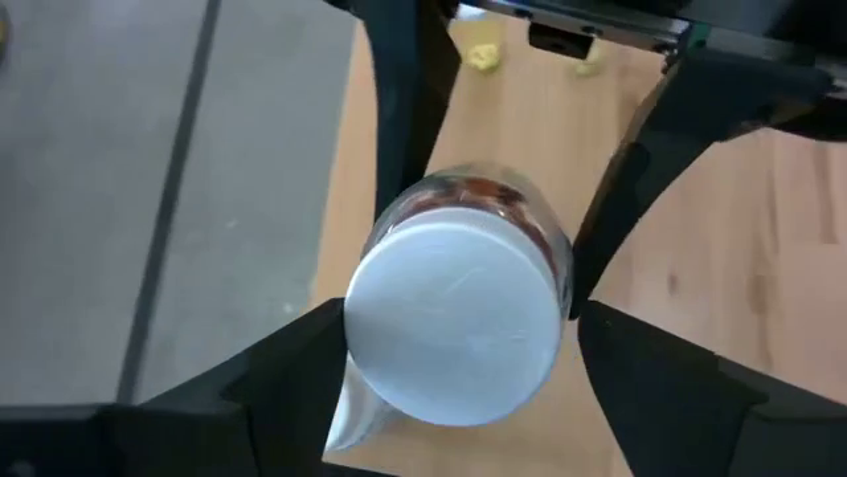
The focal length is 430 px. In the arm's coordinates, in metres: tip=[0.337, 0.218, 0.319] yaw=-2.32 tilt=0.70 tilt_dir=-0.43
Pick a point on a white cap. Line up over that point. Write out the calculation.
White cap: pixel (450, 330)
Spot straight below the gripper: (466, 316)
Error right in the picture: about -0.001 m
Error up in the picture: about -0.005 m
Picture right, in the arm's axes = (cos(yaw), sin(yaw)) = (cos(-2.32), sin(-2.32)) = (-0.681, -0.732)
Picture up, in the arm's axes = (-sin(yaw), cos(yaw)) = (0.732, -0.681)
Move = error right * picture right + error up * picture up = -0.001 * (-0.681, -0.732) + (-0.005) * (0.732, -0.681) = (-0.003, 0.004) m
New position = tip + move = (0.337, 0.218) + (-0.003, 0.004) = (0.334, 0.222) m
Length of the move = sqrt((-0.003)^2 + 0.004^2) = 0.005 m
Already lined up (within 0.02 m)? 0.005 < 0.02, so yes
